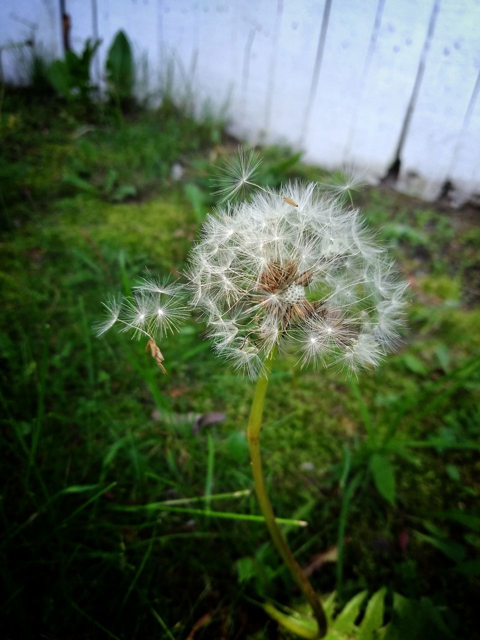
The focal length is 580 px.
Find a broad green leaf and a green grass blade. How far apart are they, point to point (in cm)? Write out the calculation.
Broad green leaf: pixel (383, 476), depth ≈ 20.7 cm
Green grass blade: pixel (205, 512), depth ≈ 17.5 cm
Gap across the image ≈ 6.1 cm
Depth gap = 20.7 - 17.5 = 3.2 cm
Total distance = sqrt(gap across the image^2 + depth gap^2) = sqrt(6.1^2 + 3.2^2) = 6.9 cm
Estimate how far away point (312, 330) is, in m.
0.142
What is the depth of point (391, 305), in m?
0.159
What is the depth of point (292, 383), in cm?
25.0
